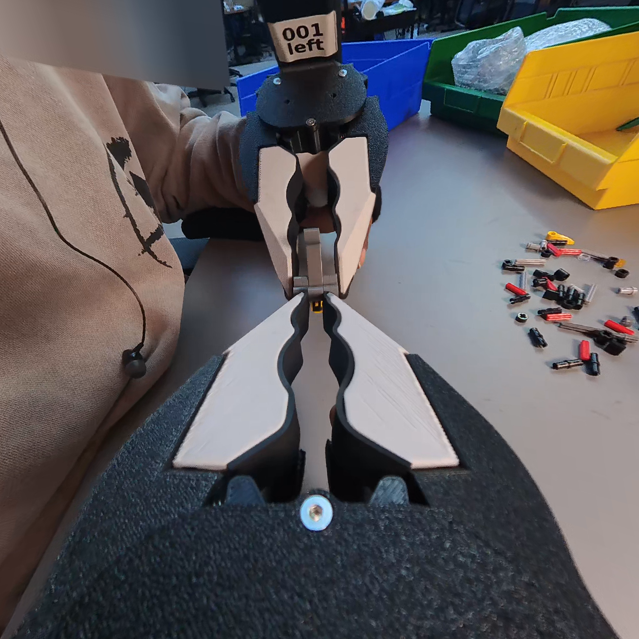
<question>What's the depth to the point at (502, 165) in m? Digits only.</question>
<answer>0.393</answer>
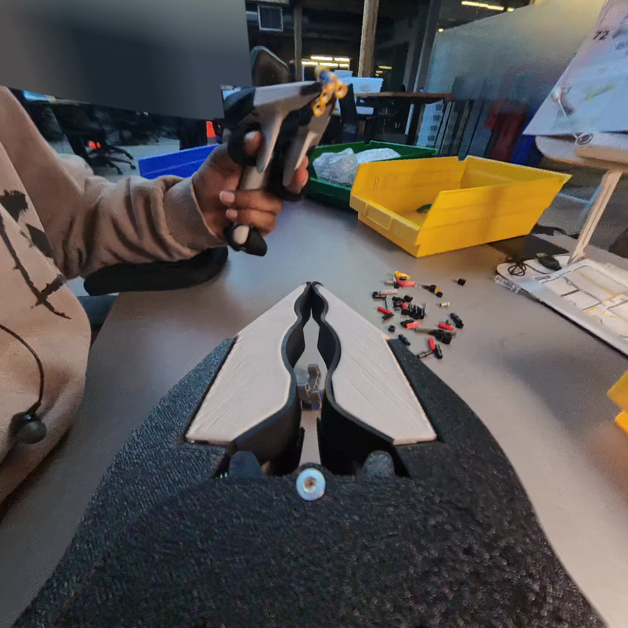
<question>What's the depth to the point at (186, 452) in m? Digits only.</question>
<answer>0.061</answer>
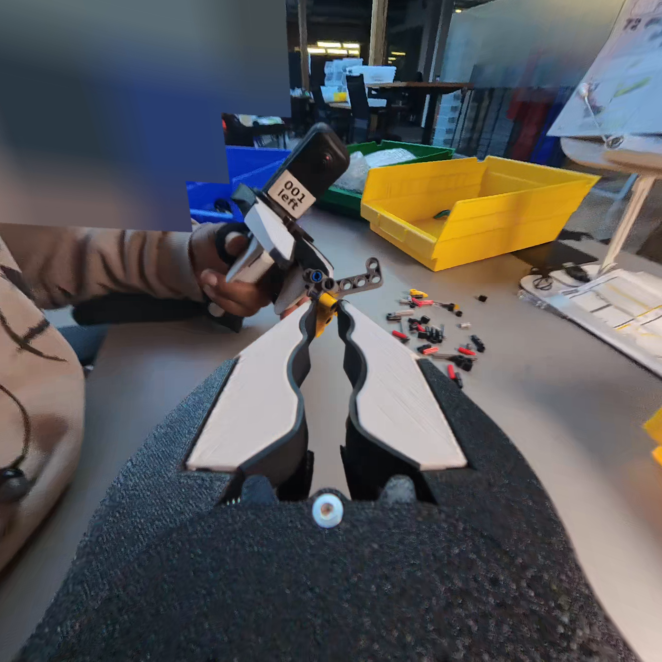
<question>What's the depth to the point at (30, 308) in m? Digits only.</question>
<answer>0.209</answer>
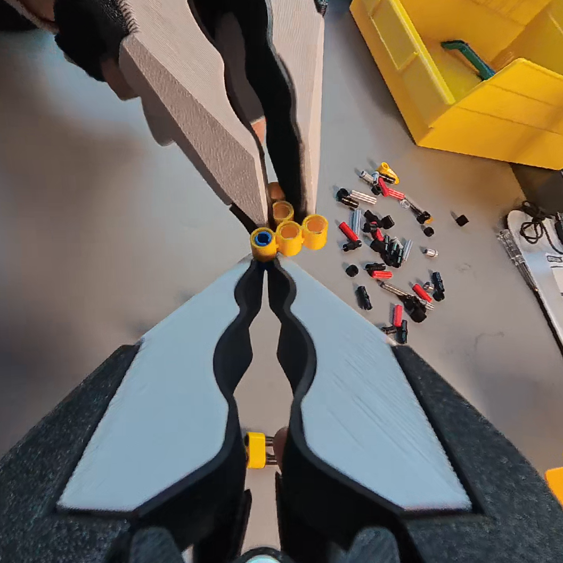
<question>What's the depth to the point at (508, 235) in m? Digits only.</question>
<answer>0.399</answer>
